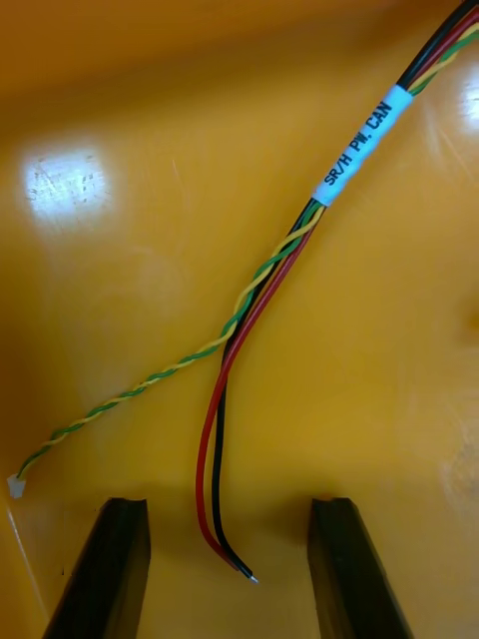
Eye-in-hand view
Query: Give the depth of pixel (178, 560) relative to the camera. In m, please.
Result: 0.109
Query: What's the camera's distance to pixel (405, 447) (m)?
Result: 0.094
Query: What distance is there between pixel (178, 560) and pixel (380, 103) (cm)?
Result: 12.1
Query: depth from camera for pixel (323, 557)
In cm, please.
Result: 8.4
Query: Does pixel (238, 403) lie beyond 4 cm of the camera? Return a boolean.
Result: true
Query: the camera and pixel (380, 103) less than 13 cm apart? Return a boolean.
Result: true
